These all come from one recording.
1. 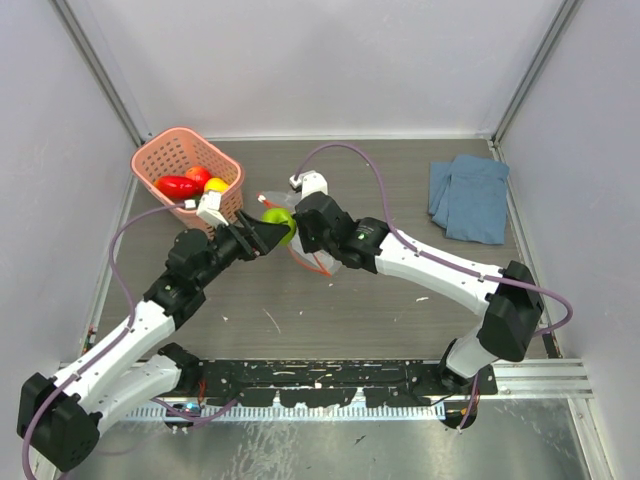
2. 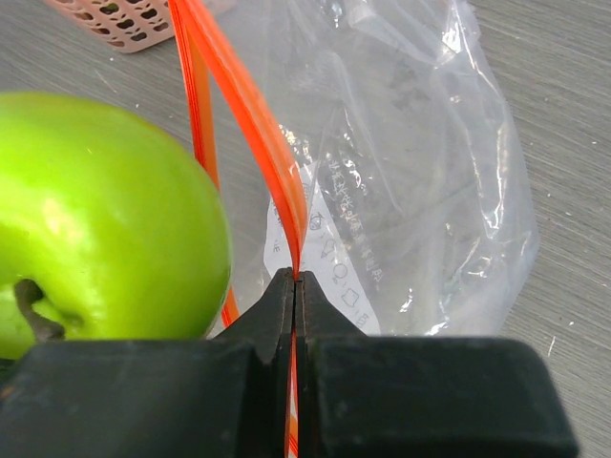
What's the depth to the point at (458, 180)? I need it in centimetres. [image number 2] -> 32.1
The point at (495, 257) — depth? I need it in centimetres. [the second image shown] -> 31.3
